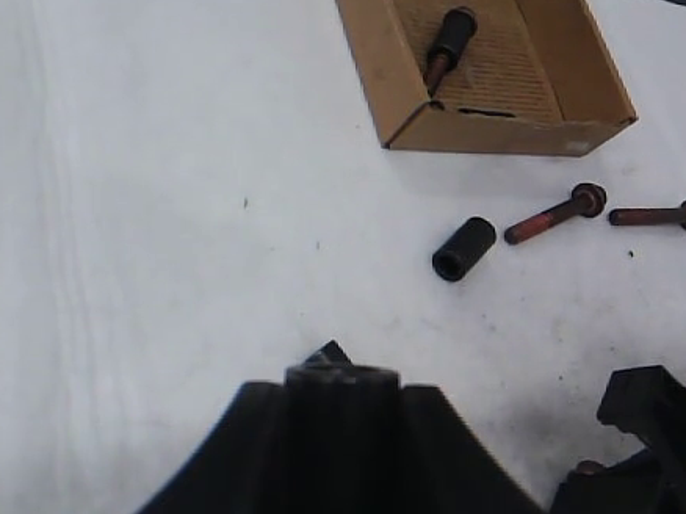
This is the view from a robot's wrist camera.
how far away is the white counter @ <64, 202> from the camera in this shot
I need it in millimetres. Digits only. 296
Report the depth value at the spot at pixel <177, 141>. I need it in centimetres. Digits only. 33.4
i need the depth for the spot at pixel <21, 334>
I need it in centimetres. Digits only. 26.7
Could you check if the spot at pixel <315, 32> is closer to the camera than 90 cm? yes
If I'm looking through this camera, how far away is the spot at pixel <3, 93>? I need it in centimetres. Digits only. 30.4
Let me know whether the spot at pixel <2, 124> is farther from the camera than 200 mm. yes
